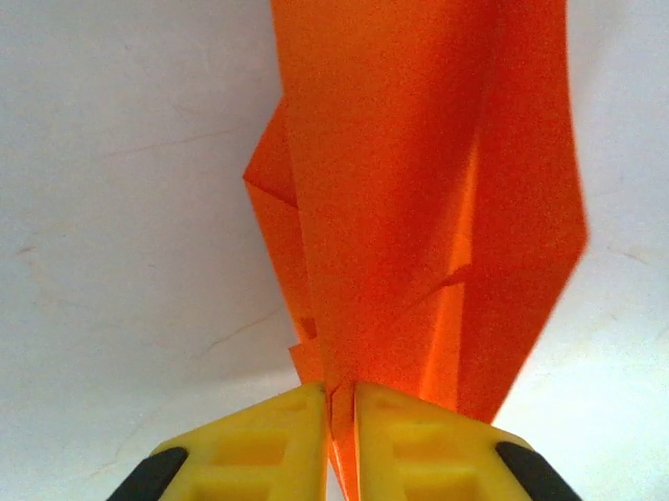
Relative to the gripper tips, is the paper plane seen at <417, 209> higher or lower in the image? higher
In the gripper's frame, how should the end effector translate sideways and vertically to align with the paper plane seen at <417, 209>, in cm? 1.8cm right, then 3.9cm up
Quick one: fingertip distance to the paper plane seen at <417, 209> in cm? ~4.8cm
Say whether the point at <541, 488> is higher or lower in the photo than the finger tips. lower
